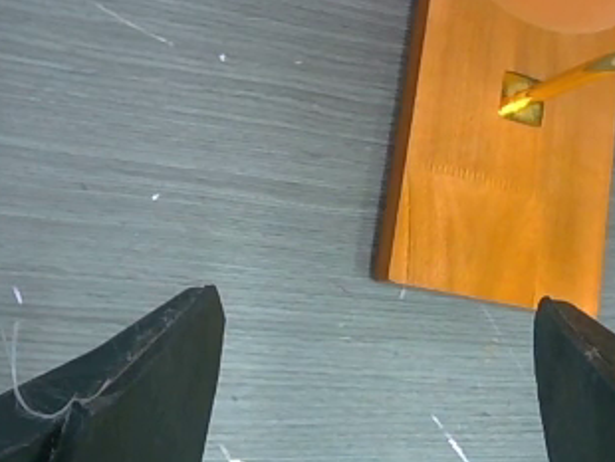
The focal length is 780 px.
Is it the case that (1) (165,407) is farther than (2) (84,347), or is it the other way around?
(2) (84,347)

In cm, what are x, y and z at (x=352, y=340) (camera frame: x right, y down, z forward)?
(2.2, 5.2, 37.3)

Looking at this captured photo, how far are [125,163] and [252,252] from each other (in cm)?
6.9

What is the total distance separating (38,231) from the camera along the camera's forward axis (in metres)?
0.338

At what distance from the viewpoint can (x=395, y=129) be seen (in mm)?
390

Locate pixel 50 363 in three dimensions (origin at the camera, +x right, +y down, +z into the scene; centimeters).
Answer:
(-10.6, 5.5, 33.5)

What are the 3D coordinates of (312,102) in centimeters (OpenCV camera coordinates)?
(0.3, -6.3, 37.9)

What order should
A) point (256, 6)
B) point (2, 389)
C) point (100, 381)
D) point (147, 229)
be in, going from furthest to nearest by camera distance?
point (256, 6) → point (147, 229) → point (2, 389) → point (100, 381)

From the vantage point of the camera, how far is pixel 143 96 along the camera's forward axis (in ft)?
1.168

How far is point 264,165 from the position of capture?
1.210 feet

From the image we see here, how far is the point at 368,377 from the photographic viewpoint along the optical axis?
37.4cm

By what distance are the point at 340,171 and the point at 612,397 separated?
0.951 ft

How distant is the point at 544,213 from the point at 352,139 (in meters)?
0.105

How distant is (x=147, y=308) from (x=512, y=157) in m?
0.190

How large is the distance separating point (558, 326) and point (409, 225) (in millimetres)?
241

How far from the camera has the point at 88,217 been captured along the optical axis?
345 mm

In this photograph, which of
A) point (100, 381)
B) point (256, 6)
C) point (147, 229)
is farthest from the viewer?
point (256, 6)

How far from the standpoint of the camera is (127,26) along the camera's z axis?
357 mm

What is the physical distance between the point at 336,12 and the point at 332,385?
18.3 centimetres

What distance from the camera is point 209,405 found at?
14.4cm

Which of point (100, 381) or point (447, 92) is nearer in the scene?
point (100, 381)

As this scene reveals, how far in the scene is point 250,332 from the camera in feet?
1.181

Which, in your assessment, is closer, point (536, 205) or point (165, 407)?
point (165, 407)
